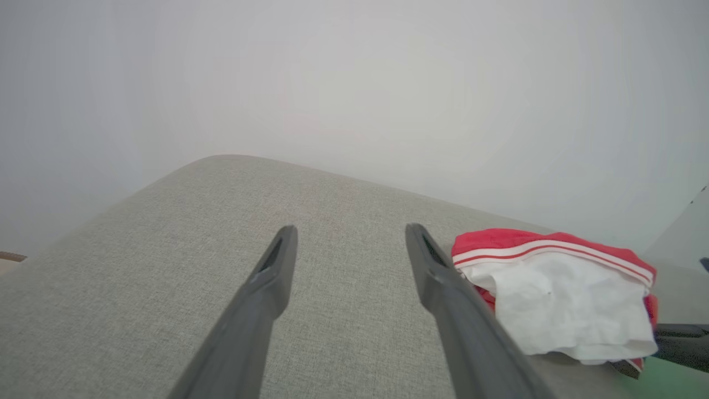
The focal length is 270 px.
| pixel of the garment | x=554, y=288 |
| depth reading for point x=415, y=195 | 45.6 cm |
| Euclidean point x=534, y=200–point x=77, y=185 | 104.7 cm |
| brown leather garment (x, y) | not in the image |
